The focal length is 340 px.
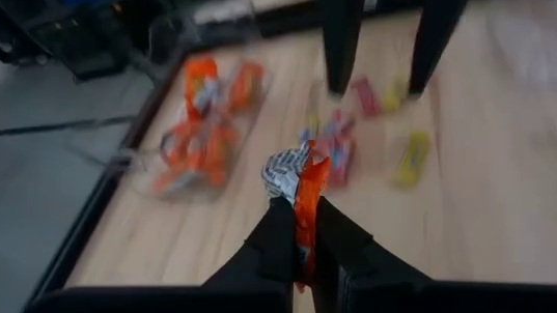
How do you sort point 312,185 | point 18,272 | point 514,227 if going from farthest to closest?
point 18,272 > point 514,227 > point 312,185

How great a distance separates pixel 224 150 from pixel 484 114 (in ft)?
0.874

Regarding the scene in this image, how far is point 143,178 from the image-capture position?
1.422 ft

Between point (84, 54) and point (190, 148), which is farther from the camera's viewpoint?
point (84, 54)

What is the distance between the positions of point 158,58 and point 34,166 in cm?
215.6

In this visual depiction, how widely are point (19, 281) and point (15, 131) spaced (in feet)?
5.143

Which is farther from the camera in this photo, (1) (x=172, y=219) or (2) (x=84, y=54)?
(2) (x=84, y=54)

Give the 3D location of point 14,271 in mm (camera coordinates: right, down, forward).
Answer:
(-1337, 580, 1609)

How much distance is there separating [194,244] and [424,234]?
0.219m

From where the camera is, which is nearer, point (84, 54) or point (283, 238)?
point (283, 238)

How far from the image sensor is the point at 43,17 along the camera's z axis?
2.460 meters

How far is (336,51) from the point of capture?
0.417 ft

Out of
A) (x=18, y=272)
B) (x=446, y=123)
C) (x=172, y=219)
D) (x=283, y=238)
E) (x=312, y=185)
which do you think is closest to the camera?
(x=283, y=238)

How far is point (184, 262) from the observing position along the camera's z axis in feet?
1.100

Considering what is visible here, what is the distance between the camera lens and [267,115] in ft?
1.419

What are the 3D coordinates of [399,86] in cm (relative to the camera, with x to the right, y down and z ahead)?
(13.5, -7.8, 38.2)

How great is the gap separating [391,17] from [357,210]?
1.007ft

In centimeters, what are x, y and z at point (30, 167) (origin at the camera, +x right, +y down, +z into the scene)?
(-167.3, 7.4, 215.6)

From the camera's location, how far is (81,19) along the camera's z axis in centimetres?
227.6

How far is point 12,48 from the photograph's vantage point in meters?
3.149

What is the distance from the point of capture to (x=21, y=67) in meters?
3.408

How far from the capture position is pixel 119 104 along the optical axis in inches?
89.74

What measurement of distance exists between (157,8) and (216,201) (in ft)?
7.003
